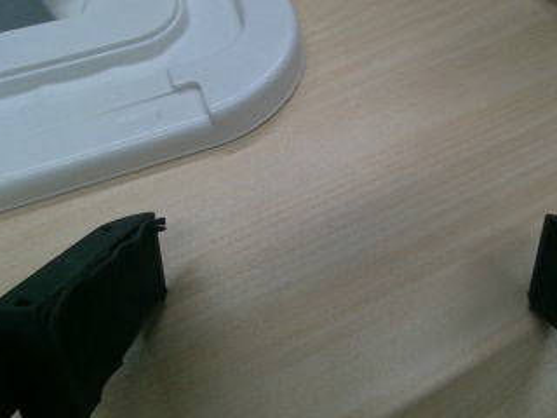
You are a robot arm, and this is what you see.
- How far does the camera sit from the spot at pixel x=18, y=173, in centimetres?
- Estimated at 10.7 cm.
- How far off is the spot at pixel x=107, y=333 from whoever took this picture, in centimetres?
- It's roughly 6.8 cm from the lens.
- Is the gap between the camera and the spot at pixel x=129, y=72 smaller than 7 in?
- Yes.
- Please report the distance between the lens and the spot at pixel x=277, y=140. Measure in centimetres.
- I'd say 11.6 cm.
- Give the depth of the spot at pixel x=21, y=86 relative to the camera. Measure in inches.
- Roughly 4.9 in from the viewpoint.
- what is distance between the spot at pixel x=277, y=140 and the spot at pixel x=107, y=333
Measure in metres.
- roughly 0.071 m
